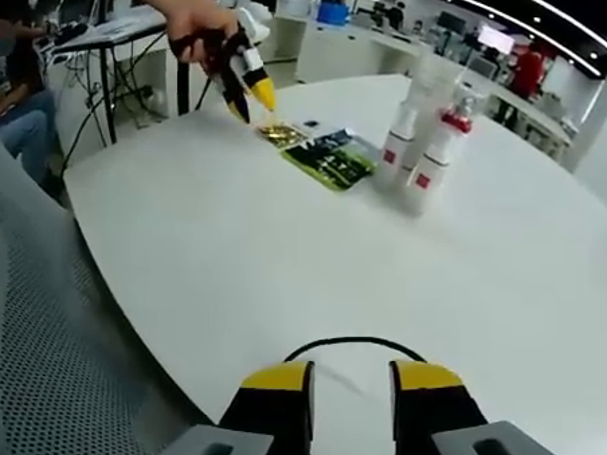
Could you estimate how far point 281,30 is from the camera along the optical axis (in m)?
2.97

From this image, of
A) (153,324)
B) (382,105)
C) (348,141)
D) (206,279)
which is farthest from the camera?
(382,105)

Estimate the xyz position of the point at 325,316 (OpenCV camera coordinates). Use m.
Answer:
(0.017, 0.072, 0.223)

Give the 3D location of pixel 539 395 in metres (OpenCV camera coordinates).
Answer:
(0.222, 0.167, 0.168)

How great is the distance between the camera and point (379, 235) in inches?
11.77

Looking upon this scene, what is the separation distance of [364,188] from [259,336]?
23.0 centimetres

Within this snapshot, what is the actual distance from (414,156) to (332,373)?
25.7 cm

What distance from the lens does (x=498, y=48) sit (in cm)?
305.5

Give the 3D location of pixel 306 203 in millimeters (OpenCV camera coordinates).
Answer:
(4, -27, 320)

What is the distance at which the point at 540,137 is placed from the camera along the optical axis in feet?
8.64

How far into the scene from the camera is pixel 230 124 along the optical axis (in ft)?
1.43

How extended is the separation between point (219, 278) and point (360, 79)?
0.78 m

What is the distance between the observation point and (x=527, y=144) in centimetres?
76.5

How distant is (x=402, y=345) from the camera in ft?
0.69

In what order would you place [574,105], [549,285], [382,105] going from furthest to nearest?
[574,105]
[382,105]
[549,285]

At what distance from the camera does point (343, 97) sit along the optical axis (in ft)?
2.01

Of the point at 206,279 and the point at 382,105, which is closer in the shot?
the point at 206,279

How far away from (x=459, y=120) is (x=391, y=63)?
9.911 feet

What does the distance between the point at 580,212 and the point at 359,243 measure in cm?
69.1

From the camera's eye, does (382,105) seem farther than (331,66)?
No

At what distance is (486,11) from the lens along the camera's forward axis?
3.41 metres

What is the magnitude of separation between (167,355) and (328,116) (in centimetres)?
47.3

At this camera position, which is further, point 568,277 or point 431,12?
point 431,12
